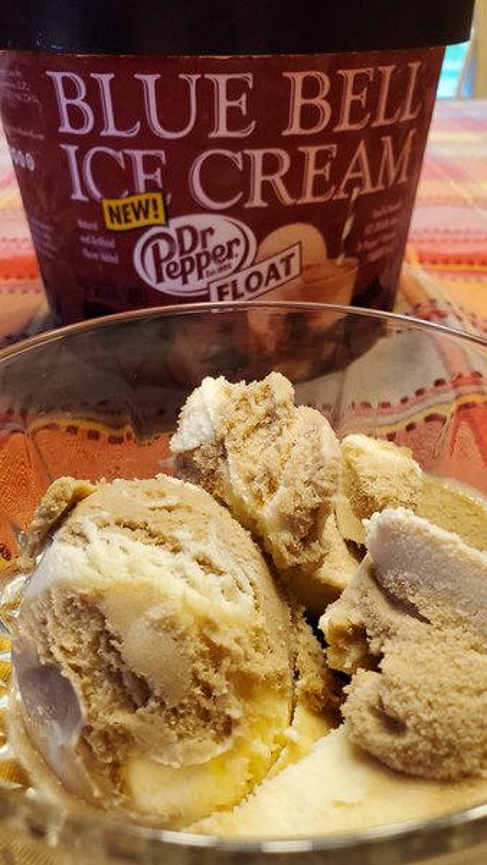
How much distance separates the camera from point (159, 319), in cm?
36.2
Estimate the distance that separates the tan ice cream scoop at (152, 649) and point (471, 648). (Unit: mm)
64
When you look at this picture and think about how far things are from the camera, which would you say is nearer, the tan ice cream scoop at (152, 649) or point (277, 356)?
tan ice cream scoop at (152, 649)
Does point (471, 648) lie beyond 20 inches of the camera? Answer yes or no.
No
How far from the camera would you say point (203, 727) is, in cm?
25.3
